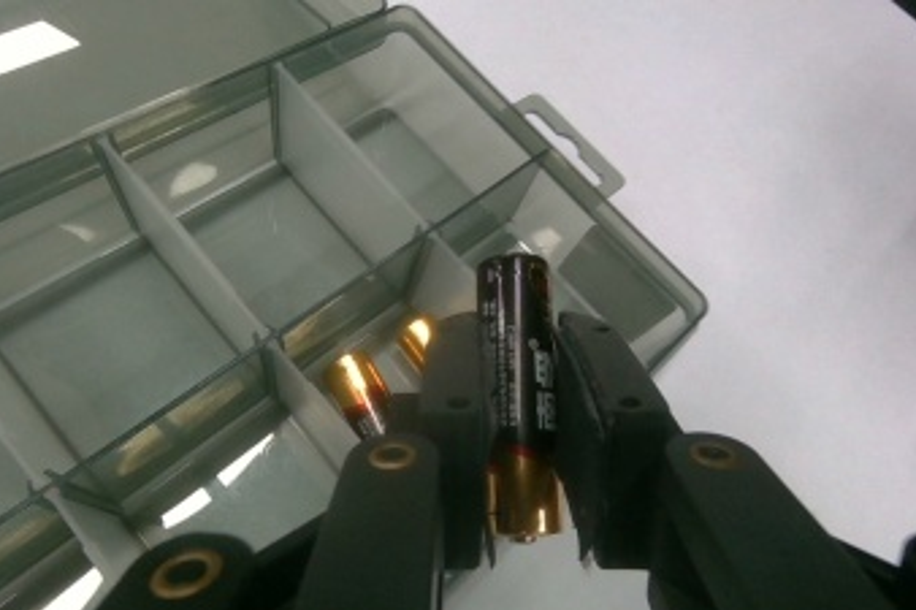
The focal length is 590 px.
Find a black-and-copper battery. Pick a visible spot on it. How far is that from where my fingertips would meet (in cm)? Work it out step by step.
Where the fingertips would meet: at (511, 364), depth ≈ 11.4 cm
Black-and-copper battery: at (513, 305), depth ≈ 9.3 cm
Ahead = object depth - fingertip depth = 9.3 - 11.4 = -2.1 cm
Right of the fingertips ≈ -0.1 cm
Down from the fingertips ≈ -1.1 cm
Distance = sqrt(ahead^2 + right^2 + down^2) = sqrt((-2.1)^2 + (-0.1)^2 + (-1.1)^2) = 2.4 cm
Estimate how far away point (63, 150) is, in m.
0.13
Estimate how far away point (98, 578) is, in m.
0.14
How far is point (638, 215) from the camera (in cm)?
22.4
